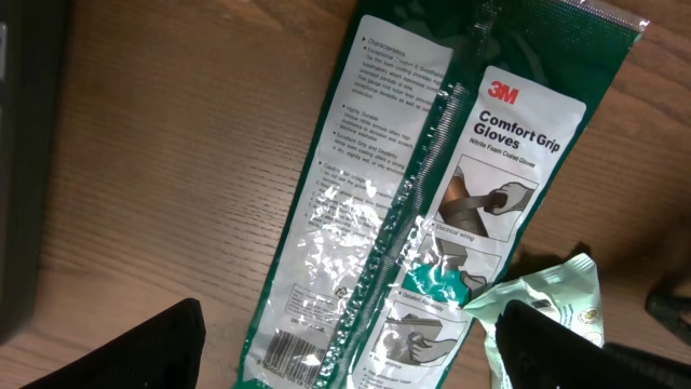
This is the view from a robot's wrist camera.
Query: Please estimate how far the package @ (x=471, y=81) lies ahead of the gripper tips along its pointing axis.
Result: 12.2 centimeters more.
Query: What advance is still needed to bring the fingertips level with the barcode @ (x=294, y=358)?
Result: Looks like 9.3 centimeters.
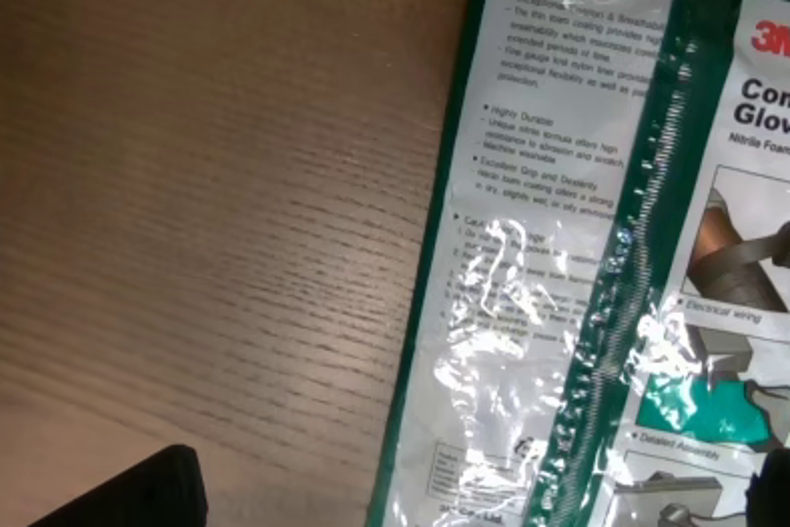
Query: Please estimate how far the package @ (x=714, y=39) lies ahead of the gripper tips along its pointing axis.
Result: 11.5 centimeters more.
